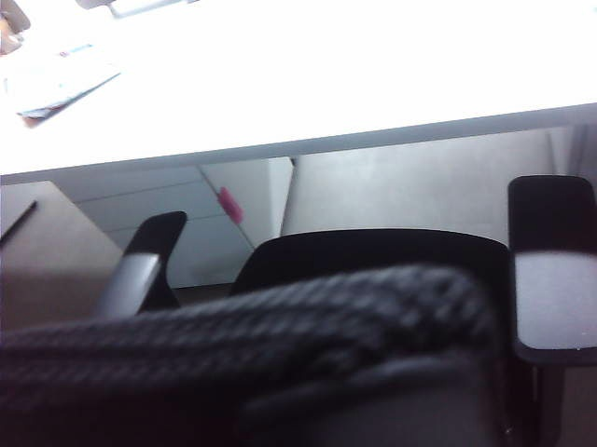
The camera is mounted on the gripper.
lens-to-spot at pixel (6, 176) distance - 64.1 cm
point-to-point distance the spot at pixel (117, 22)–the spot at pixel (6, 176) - 53.7 cm
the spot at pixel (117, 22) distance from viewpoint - 100.0 cm
